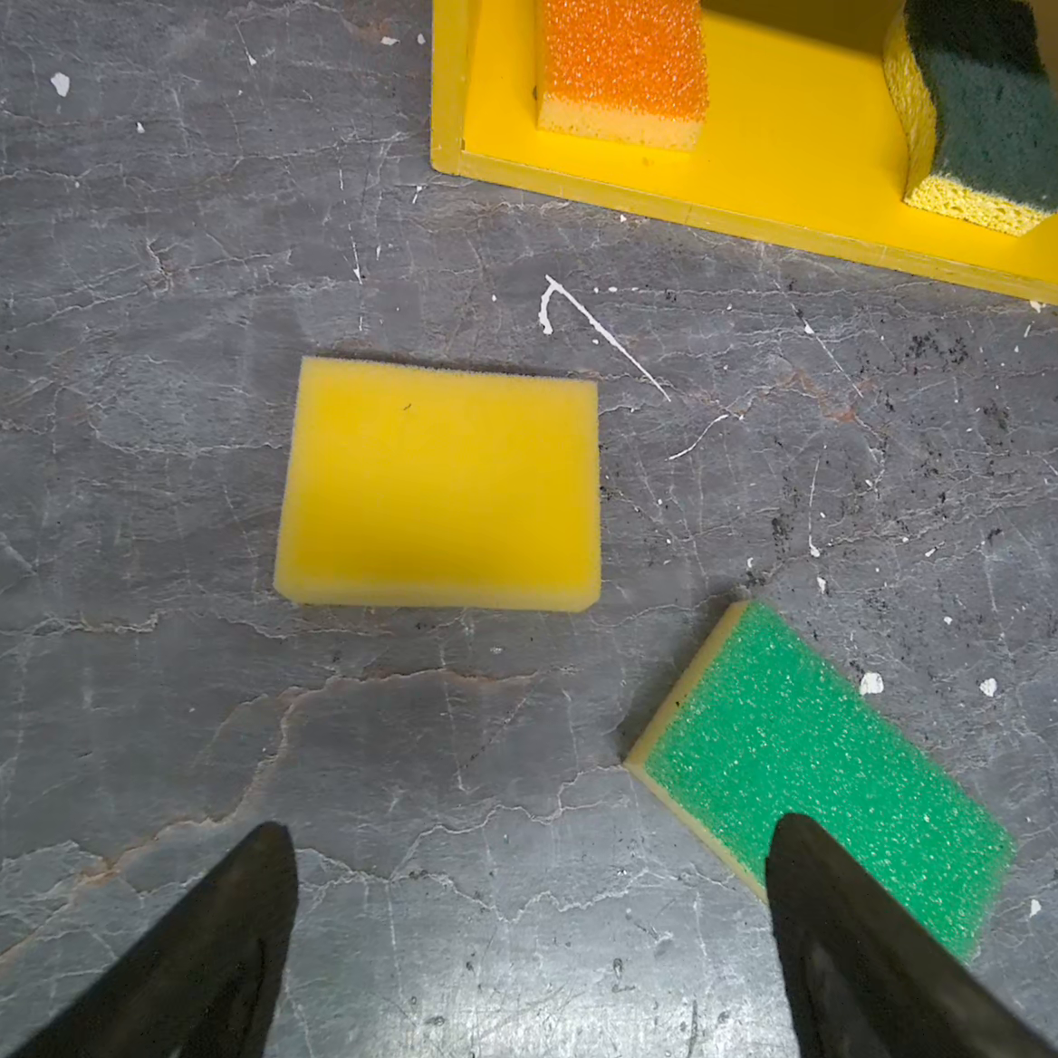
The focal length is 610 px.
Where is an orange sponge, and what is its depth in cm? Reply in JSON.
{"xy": [623, 66], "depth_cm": 24.7}
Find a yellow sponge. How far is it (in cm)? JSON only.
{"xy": [437, 485], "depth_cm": 19.1}
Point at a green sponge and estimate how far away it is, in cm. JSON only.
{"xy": [824, 762], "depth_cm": 20.1}
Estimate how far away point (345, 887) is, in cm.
18.5
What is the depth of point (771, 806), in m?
0.194
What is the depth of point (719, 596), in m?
0.230
